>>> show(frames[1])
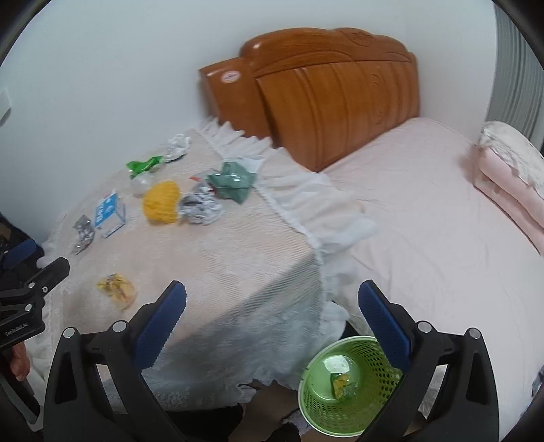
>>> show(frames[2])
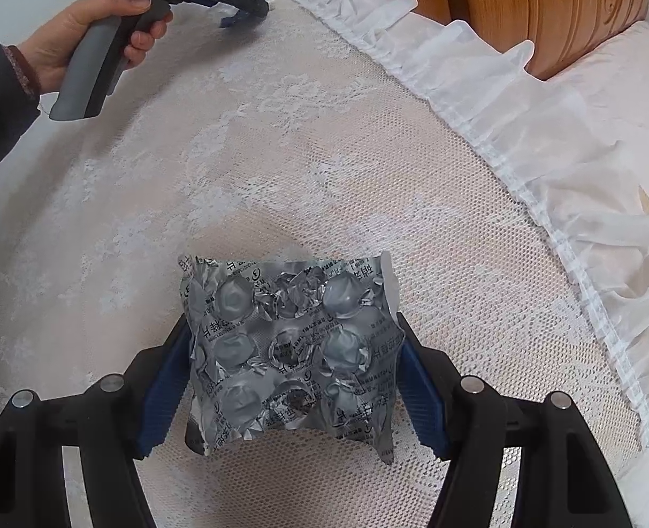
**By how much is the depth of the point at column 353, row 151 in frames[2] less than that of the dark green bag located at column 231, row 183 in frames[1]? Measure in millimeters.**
139 mm

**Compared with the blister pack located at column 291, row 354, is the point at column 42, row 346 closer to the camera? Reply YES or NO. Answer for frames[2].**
NO

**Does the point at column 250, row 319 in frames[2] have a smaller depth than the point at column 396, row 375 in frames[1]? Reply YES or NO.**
YES

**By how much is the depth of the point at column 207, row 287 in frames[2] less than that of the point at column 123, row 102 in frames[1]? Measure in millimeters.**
332 mm

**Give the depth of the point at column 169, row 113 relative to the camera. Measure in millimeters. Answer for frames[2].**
roughly 250 mm

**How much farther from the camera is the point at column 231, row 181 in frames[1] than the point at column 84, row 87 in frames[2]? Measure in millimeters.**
170 mm

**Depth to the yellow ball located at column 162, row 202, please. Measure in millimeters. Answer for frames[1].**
roughly 314 mm

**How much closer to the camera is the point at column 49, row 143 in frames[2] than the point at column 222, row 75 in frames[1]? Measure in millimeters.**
169 mm

